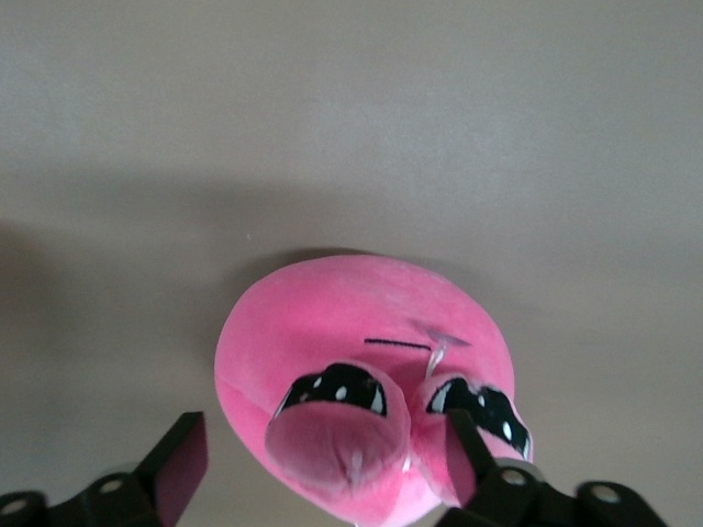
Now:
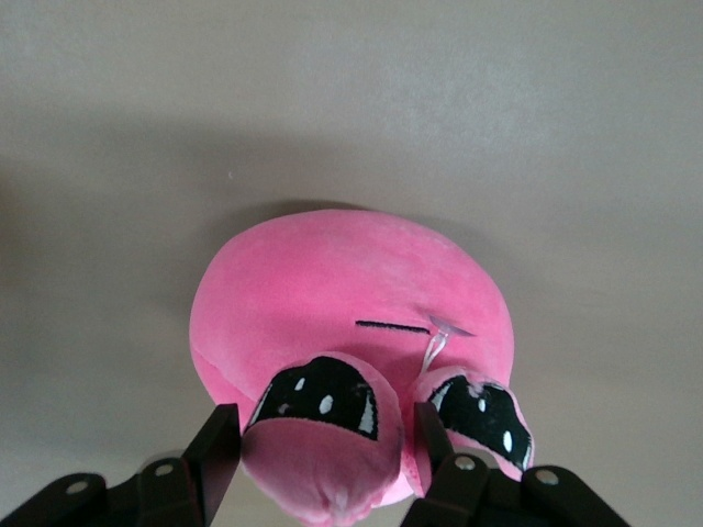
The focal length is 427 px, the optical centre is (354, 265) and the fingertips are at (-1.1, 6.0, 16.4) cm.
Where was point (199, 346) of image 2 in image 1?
[224, 374]
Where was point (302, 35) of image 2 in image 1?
[311, 115]
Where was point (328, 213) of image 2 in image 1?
[338, 257]
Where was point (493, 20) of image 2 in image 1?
[476, 96]
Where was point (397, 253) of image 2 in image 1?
[398, 285]
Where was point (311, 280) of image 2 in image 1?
[324, 306]
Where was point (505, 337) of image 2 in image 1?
[501, 357]
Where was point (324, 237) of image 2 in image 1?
[335, 273]
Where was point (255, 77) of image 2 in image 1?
[269, 149]
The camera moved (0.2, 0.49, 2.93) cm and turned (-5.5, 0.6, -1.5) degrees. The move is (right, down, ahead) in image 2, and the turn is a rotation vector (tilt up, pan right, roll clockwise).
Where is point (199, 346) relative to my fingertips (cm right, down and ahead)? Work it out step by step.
In image 1: (224, 374)
Lens distortion: small
With the camera's turn undone = (224, 374) rotated by (5.5, -0.6, 1.5) degrees = (219, 328)
Parallax in x = 219 - 199 = 20 px
Pixels from centre = 219 - 354 = -135 px
Depth = (focal length * move right - pixels from centre * move ahead) / parallax = (427 * 0.2 - (-135) * 2.93) / 20 = (85.4 - (-395.55)) / 20 = 480.95 / 20 = 24.0 cm
Right of the camera = (x - centre x) * depth / focal length = (199 - 354) * 24.0 / 427 = -8.7 cm
Down from the camera = (y - centre y) * depth / focal length = (346 - 265) * 24.0 / 427 = 4.6 cm
From the fingertips = (right, down, depth) - fingertips = (-8.7, 4.6, 24.0) - (-1.1, 6.0, 16.4) = (-7.6, -1.4, 7.6) cm
Would the fingertips close on that exact spot? no
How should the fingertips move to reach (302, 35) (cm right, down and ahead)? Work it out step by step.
In image 1: (311, 115)
Lens distortion: small
With the camera's turn undone = (311, 115) rotated by (5.5, -0.6, 1.5) degrees = (309, 66)
Parallax in y = 66 - 35 = 31 px
Pixels from centre = 66 - 265 = -199 px
Depth = (focal length * move down - pixels from centre * move ahead) / parallax = (427 * 0.49 - (-199) * 2.93) / 31 = (209.23 - (-583.07)) / 31 = 792.3 / 31 = 25.6 cm
Right of the camera ≈ -3.1 cm
Down from the camera ≈ -14.0 cm
From the fingertips = (right, down, depth) - fingertips = (-3.1, -14.0, 25.6) - (-1.1, 6.0, 16.4) = (-2.0, -20.0, 9.2) cm
Would the fingertips close on that exact spot? no
